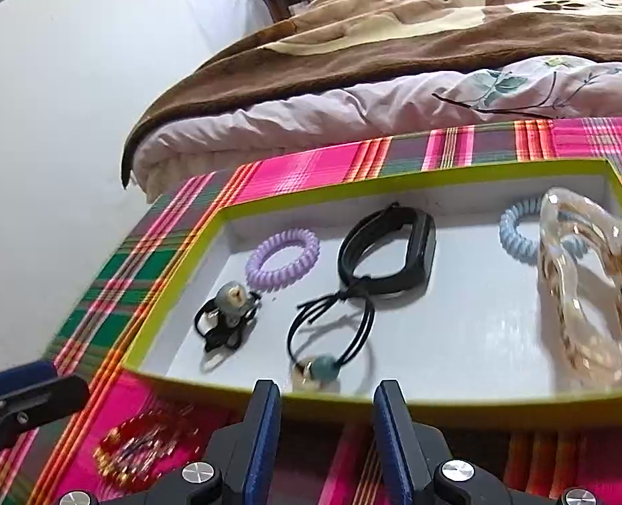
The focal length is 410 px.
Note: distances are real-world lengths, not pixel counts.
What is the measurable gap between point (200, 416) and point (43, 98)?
1477 mm

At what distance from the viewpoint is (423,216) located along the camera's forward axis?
0.236 metres

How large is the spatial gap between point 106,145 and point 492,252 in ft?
5.165

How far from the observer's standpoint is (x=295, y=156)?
417 millimetres

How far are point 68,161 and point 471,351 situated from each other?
1.522 meters

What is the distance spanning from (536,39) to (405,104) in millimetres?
335

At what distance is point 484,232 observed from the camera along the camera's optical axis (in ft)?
0.762

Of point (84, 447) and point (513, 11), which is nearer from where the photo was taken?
point (84, 447)

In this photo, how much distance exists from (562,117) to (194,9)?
1.958 m

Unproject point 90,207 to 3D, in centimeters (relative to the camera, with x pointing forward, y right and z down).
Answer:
(138.7, -82.3, -18.2)

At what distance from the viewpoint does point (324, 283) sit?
253 mm

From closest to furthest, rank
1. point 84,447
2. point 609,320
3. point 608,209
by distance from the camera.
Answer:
1. point 609,320
2. point 608,209
3. point 84,447

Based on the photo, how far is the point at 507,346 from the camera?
174 millimetres

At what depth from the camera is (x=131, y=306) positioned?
0.330 meters

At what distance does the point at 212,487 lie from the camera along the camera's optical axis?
71 millimetres

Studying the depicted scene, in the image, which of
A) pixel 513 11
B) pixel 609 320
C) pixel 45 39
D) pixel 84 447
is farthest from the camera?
pixel 45 39

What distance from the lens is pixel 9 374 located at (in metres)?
0.189

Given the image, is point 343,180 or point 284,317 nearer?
point 284,317

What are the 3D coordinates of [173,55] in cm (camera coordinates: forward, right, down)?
(172.1, -64.6, -94.0)

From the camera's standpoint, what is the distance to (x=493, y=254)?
21.8cm

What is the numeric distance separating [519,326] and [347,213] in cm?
14.0

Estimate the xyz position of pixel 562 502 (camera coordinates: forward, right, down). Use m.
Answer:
(0.058, 0.049, 0.048)

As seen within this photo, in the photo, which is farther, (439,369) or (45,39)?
(45,39)
